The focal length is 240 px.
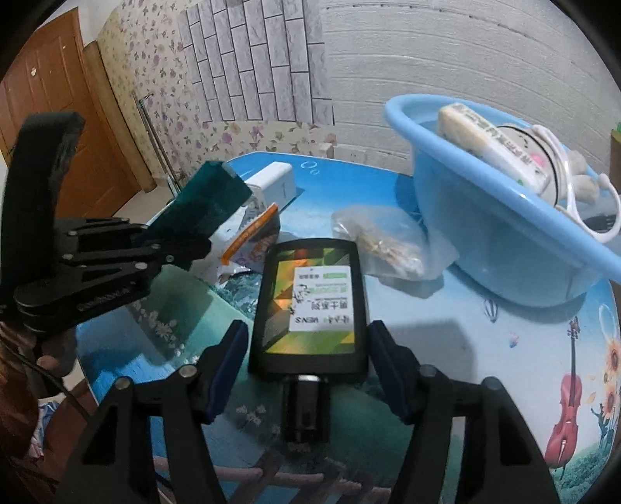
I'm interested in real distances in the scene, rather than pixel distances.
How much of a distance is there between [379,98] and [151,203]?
1575 mm

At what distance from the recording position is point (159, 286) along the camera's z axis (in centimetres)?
17.5

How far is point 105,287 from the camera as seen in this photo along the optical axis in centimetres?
8.4

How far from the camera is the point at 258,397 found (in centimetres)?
11.3

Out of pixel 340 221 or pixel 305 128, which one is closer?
pixel 340 221

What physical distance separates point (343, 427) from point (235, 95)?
3.258ft

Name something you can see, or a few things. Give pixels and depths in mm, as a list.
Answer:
- blue basin (500, 248): 94 mm

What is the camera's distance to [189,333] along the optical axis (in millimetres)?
144

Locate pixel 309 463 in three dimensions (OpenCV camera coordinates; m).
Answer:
(0.001, 0.100, 0.087)

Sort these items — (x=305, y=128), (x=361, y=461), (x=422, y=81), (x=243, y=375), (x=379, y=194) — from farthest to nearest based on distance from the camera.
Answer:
(x=305, y=128)
(x=422, y=81)
(x=379, y=194)
(x=243, y=375)
(x=361, y=461)

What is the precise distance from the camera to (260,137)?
2.734ft

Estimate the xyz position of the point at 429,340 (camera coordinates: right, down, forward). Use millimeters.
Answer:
(72, 47, 123)

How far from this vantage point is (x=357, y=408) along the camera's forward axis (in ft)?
0.34

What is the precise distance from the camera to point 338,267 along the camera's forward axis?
0.447ft

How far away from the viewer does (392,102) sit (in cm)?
14.0

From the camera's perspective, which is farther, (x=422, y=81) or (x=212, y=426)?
(x=422, y=81)

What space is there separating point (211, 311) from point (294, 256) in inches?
2.77

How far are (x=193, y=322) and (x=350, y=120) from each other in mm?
702
